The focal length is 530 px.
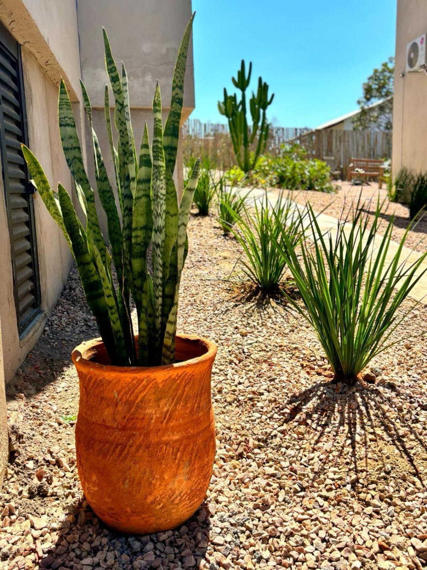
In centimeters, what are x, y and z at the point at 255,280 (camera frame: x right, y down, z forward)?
(28, -3, 348)

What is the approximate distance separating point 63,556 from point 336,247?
1.47 meters

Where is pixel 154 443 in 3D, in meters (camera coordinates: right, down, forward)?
(-0.15, 0.41, 1.36)

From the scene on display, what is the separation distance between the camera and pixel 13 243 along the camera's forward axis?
230 cm

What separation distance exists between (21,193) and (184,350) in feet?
4.52

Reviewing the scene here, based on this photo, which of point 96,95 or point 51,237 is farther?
point 96,95

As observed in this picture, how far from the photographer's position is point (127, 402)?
1.36m

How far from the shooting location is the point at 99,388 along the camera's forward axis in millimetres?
1377

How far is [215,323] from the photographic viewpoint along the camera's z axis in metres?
3.05

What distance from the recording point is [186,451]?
4.58 feet

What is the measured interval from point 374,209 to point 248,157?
327 cm

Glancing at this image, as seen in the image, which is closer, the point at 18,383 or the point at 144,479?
the point at 144,479

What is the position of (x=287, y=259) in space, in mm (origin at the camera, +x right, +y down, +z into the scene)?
(324, -110, 2322)

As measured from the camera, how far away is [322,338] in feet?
7.53

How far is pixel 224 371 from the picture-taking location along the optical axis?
252 centimetres

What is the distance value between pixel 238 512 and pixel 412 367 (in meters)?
1.24

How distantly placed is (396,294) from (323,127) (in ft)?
88.7

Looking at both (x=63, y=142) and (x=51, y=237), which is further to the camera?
(x=51, y=237)

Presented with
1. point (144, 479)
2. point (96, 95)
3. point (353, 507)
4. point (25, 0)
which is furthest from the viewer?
point (96, 95)

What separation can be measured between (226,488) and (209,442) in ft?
1.17

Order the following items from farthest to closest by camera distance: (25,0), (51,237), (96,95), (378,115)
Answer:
(378,115), (96,95), (51,237), (25,0)

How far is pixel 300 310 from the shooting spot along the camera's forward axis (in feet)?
7.72

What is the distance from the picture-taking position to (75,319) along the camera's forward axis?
10.3ft
